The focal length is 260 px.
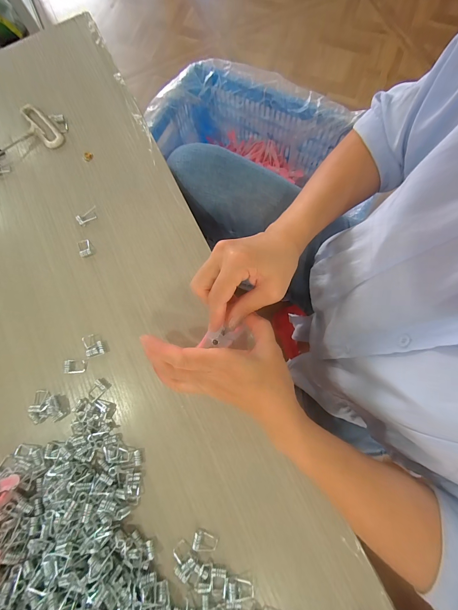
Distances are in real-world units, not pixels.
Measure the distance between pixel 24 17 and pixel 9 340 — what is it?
203.0cm

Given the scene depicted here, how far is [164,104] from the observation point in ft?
2.531

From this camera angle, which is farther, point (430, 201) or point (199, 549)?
point (199, 549)

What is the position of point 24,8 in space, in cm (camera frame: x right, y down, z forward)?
(-103.1, -149.5, 132.4)

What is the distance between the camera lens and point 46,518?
253 mm

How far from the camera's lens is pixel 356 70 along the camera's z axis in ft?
4.307

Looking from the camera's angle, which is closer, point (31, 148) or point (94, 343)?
point (94, 343)

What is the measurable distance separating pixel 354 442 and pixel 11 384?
0.480 m

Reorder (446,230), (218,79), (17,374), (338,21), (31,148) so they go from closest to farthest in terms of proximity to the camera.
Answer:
1. (446,230)
2. (17,374)
3. (31,148)
4. (218,79)
5. (338,21)

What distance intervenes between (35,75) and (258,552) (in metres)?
0.667

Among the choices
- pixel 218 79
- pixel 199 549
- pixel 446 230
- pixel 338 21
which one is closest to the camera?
pixel 446 230

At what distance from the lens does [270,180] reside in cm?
36.8

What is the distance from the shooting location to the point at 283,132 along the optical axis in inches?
33.77

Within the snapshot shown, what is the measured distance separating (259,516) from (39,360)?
29.6cm

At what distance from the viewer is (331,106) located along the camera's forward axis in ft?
2.425

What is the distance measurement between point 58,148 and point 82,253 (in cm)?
16.4

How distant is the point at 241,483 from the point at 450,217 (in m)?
0.296

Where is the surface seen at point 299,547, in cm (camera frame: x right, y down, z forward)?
(6.9, 23.8, 25.8)

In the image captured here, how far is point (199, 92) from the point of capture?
828 millimetres

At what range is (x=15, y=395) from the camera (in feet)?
0.975

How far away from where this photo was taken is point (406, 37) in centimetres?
130.4

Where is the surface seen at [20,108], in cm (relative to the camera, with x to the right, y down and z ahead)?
(-29.3, -27.5, 36.8)
